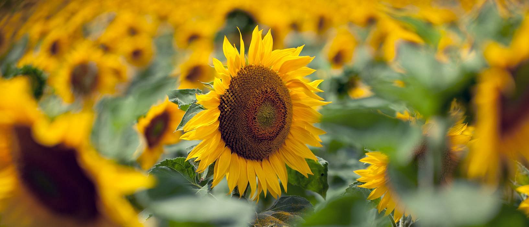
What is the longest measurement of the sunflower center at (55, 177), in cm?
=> 9.4
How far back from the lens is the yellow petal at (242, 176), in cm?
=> 84.0
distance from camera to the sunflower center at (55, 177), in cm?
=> 43.4
